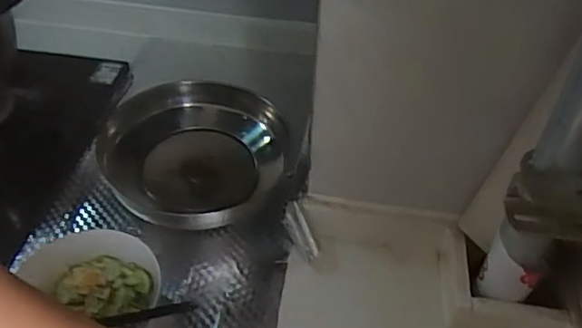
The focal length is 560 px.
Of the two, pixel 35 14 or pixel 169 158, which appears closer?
pixel 169 158

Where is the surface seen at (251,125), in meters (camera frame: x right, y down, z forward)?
(-0.059, -0.058, 0.840)

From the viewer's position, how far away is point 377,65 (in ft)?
2.337

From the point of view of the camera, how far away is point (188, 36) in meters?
1.161

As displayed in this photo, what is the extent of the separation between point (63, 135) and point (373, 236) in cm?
55.7

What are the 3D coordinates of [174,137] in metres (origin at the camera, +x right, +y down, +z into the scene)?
(-0.178, -0.041, 0.859)

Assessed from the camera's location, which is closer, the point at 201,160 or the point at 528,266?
the point at 528,266

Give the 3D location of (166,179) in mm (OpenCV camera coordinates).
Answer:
(-183, 23, 825)

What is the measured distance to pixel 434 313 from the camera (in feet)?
2.085

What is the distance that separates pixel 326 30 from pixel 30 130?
1.769 feet

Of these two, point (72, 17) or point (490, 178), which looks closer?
point (490, 178)

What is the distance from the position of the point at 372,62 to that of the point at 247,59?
48.3cm

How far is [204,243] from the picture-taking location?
0.744m

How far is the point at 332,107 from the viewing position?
0.757m

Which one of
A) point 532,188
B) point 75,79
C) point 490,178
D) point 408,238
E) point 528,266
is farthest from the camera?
point 75,79

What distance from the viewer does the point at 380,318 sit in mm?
646

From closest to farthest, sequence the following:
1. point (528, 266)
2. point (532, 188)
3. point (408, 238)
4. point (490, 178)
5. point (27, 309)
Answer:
point (27, 309) < point (532, 188) < point (528, 266) < point (490, 178) < point (408, 238)

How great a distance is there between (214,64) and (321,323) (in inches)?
26.88

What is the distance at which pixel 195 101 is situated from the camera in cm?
86.3

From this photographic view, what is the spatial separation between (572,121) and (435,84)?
27.6 centimetres

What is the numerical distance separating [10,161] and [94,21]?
1.462 ft

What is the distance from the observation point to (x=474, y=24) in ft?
2.103

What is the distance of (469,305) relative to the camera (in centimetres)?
60.8
